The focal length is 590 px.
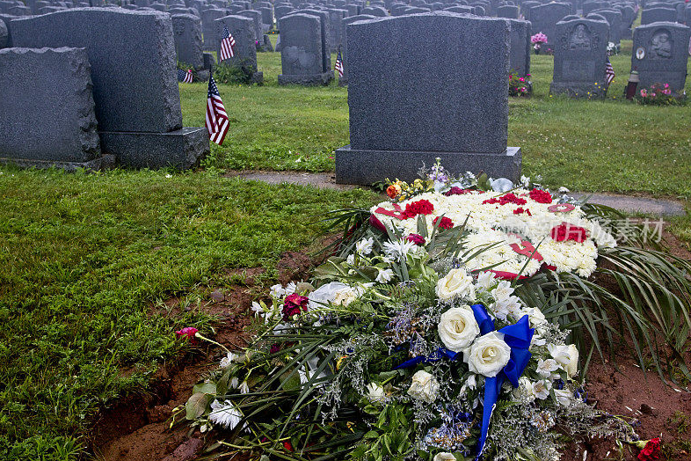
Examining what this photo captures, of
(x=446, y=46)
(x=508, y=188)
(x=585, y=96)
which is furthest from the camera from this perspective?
(x=585, y=96)

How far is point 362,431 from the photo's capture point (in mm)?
1997

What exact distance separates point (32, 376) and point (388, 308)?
5.03 feet

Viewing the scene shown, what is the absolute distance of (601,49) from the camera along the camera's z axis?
38.9ft

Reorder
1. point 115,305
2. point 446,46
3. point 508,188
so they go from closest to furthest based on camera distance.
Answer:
point 115,305
point 508,188
point 446,46

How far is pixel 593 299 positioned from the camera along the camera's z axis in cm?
255

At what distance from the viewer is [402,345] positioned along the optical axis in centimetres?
206

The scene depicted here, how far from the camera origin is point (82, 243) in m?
3.81

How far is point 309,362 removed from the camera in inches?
85.9

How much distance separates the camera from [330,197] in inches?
200

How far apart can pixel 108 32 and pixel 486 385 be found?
17.6ft

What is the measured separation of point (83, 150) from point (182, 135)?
0.97m

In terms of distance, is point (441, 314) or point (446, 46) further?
point (446, 46)

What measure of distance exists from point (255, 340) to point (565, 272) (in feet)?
4.77

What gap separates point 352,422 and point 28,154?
529cm

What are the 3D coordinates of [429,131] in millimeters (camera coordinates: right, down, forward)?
(760, -895, 5326)

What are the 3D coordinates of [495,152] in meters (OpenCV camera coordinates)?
(1.32, -0.69, 5.18)

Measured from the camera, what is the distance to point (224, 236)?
159 inches

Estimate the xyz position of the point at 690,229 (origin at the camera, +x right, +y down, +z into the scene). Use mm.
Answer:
(2595, -10, 4426)

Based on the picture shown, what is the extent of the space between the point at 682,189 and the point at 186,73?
10.6 meters

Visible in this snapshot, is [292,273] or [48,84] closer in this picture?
[292,273]

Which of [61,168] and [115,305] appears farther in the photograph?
[61,168]

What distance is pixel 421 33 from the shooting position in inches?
203
